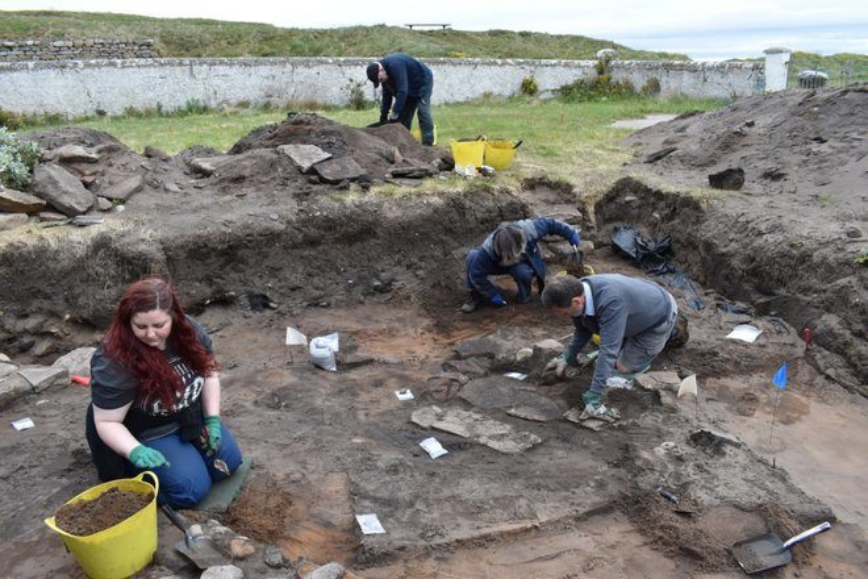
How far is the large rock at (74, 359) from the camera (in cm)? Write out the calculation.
Endpoints: (52, 364), (90, 364)
Physical size ≈ 31.1 cm
Apparent size = 90 - 52 = 38 px
Focal length ≈ 670 px
Distance = focal length · physical size / apparent size = 670 · 31.1 / 38 = 548.3 cm
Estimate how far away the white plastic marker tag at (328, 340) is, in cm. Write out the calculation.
Endpoints: (314, 340), (339, 340)
Physical size ≈ 22.9 cm
Apparent size = 339 - 314 = 25 px
Distance = focal length · physical size / apparent size = 670 · 22.9 / 25 = 613.7 cm
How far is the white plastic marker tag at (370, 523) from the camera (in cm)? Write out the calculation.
Endpoints: (355, 516), (385, 532)
Physical size ≈ 18.4 cm
Apparent size = √((385 - 355)² + (532 - 516)²) = 34 px
Distance = focal length · physical size / apparent size = 670 · 18.4 / 34 = 362.6 cm
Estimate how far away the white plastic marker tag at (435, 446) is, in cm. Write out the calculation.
Endpoints: (424, 438), (441, 456)
Physical size ≈ 15.9 cm
Apparent size = √((441 - 424)² + (456 - 438)²) = 25 px
Distance = focal length · physical size / apparent size = 670 · 15.9 / 25 = 426.1 cm
